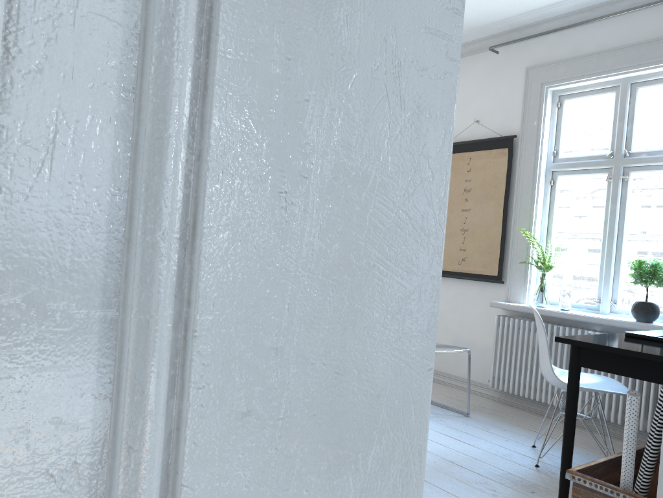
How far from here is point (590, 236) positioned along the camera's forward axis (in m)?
4.03

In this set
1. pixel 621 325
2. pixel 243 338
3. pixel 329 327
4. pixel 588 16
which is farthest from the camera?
pixel 588 16

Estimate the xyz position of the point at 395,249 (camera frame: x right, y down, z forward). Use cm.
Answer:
(3, 0, 24)

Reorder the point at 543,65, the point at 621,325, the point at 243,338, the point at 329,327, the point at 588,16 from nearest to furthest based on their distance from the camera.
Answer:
the point at 243,338 < the point at 329,327 < the point at 621,325 < the point at 588,16 < the point at 543,65

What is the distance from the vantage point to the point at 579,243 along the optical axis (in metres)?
4.09

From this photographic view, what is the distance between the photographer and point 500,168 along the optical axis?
176 inches

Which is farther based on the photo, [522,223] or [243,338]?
[522,223]

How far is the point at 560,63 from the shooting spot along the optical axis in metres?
4.12

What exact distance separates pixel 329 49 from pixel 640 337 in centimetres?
268

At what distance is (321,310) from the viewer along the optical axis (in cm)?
22

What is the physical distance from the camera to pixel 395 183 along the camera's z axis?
0.24 meters

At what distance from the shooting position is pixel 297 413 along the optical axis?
218mm

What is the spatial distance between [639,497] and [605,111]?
287 centimetres

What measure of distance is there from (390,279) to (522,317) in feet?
14.1

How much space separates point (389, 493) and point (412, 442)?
24mm

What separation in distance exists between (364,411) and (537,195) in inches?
170

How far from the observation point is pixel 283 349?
0.69 feet

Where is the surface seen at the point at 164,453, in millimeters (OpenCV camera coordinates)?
(-55, 64, 189)

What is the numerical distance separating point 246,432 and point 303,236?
73mm

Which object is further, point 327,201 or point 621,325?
point 621,325

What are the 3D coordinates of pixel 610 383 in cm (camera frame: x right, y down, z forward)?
(152, 68, 313)

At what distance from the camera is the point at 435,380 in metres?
4.84

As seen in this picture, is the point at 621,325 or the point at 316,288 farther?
the point at 621,325
